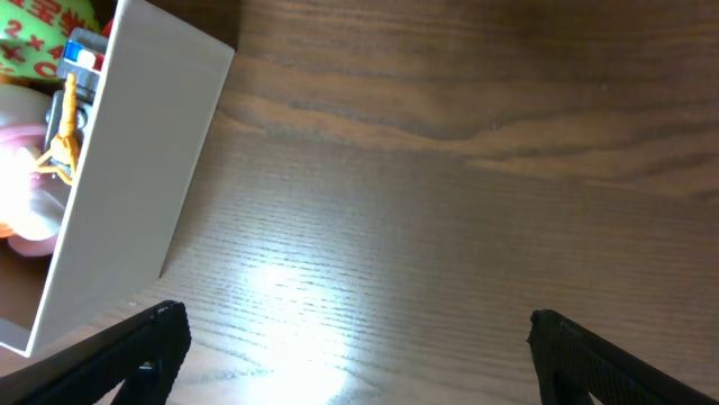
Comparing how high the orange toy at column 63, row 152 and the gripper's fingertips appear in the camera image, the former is higher.
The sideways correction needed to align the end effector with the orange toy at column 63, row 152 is 15.9 cm left.
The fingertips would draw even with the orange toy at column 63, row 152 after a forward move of 11.5 cm.
